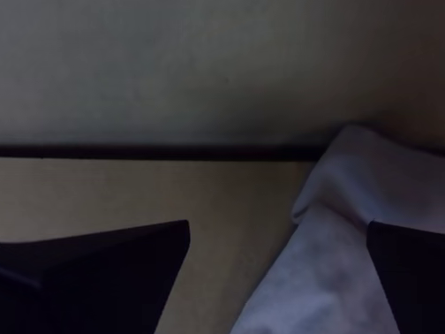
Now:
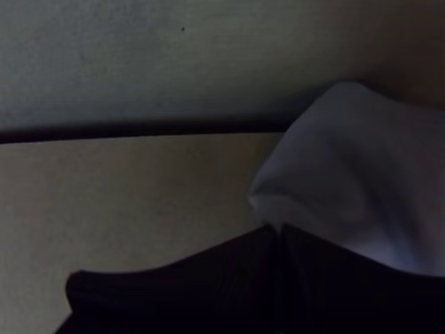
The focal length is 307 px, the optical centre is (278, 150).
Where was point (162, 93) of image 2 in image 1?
[204, 127]
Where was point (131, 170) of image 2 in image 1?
[176, 190]
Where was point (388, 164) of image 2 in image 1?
[387, 193]
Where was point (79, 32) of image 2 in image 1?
[139, 76]
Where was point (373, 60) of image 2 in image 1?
[379, 106]
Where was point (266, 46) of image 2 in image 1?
[294, 95]
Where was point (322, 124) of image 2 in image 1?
[336, 159]
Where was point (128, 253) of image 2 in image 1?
hidden
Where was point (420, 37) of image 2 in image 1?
[418, 89]
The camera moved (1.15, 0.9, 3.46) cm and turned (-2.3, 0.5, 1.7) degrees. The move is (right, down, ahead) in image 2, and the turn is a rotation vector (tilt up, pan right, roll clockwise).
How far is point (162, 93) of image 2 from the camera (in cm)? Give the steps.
Same point in image 1: (204, 127)
Lens distortion: too large to triangulate
Depth by eye ≈ 14.4 cm
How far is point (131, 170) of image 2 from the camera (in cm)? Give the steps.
Same point in image 1: (176, 190)
Lens distortion: too large to triangulate
Depth by eye ≈ 13.8 cm
